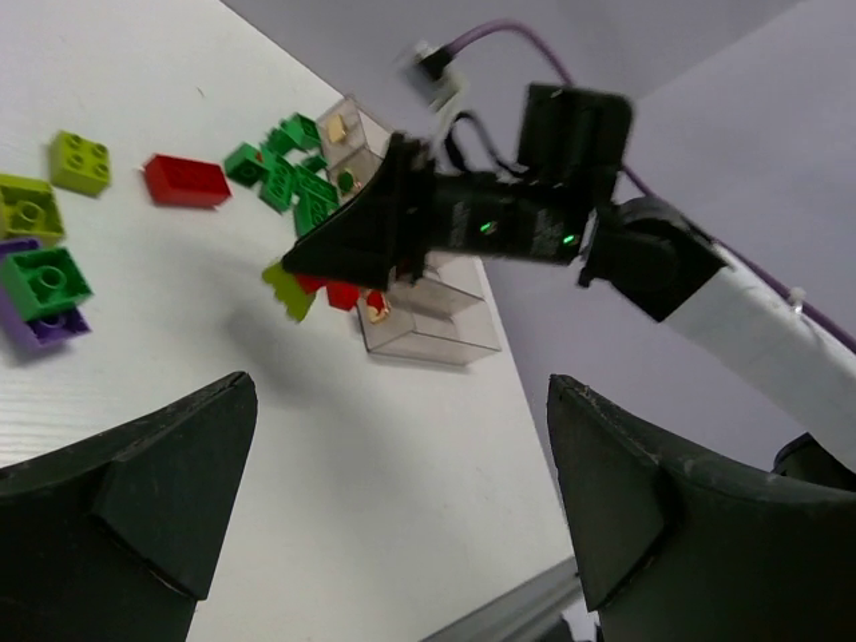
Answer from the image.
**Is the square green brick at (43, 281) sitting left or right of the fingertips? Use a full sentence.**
With respect to the fingers, the square green brick at (43, 281) is located on the left.

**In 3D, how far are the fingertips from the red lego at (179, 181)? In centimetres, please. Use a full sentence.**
The red lego at (179, 181) lies roughly 34.8 centimeters from the fingertips.

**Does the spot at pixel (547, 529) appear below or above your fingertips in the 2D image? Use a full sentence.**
In the 2D image, the spot at pixel (547, 529) is below the fingertips.

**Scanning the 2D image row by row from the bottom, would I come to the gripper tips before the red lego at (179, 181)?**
Yes.

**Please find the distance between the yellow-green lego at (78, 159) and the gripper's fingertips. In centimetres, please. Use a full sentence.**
The yellow-green lego at (78, 159) is located 32.5 centimeters from the end effector's fingertips.

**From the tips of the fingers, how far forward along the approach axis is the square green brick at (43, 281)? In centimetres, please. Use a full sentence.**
Ignoring sideways offset, the square green brick at (43, 281) is ahead of the fingertips along the tool axis by 11.9 centimeters.

